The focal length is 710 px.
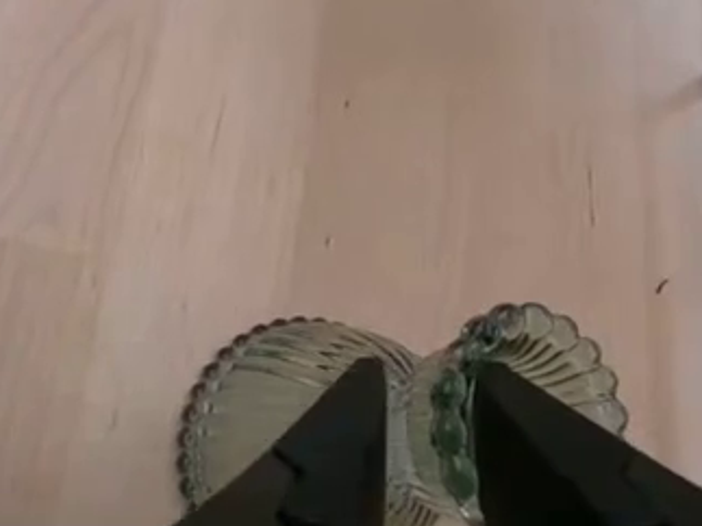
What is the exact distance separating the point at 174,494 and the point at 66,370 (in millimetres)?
38

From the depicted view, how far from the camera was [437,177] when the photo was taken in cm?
22.6

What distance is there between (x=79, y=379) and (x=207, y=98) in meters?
0.083

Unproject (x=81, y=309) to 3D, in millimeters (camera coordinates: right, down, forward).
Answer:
(-63, 11, 167)

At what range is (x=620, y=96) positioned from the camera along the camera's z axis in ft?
0.916

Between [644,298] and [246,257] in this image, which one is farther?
[644,298]

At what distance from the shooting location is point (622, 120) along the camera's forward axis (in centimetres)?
27.6

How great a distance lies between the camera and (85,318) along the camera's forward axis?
6.57 inches

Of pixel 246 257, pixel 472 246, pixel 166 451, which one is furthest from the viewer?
pixel 472 246

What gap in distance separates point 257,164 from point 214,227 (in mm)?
23

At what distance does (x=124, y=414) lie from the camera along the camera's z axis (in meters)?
0.165

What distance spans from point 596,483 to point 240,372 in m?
0.122

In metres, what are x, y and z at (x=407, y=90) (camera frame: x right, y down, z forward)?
(0.019, -0.056, 0.230)

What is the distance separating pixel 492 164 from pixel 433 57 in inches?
1.62

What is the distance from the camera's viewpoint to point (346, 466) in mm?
71

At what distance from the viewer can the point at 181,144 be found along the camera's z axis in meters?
0.189

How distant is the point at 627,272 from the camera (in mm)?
255

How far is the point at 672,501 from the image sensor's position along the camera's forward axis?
63 millimetres

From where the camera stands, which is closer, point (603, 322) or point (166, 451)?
point (166, 451)

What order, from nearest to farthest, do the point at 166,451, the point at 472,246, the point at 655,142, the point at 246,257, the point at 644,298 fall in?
the point at 166,451 < the point at 246,257 < the point at 472,246 < the point at 644,298 < the point at 655,142

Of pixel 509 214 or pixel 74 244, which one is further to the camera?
pixel 509 214

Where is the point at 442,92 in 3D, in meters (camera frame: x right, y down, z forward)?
(0.031, -0.057, 0.237)

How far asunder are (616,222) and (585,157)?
0.027 m
